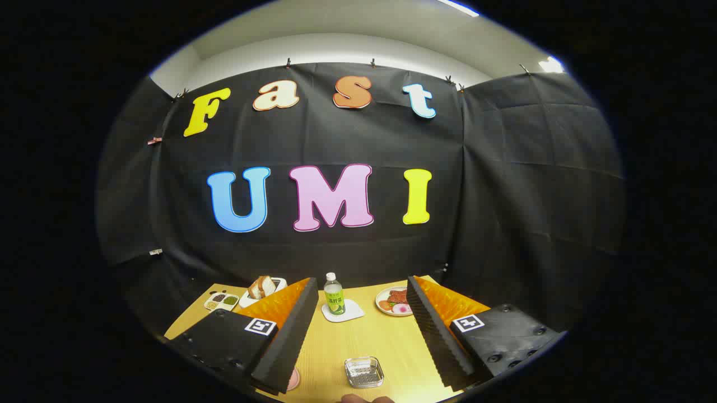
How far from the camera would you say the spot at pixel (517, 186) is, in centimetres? 66.2 centimeters.
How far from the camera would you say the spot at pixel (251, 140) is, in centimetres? 65.8 centimeters.
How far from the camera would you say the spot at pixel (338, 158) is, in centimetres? 76.6 centimeters.
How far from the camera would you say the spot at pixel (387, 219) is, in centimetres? 85.7 centimeters.
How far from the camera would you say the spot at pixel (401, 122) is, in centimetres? 81.2 centimeters.
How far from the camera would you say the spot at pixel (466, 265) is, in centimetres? 91.1 centimeters.
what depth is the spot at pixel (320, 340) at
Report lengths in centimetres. 41.7 centimeters.
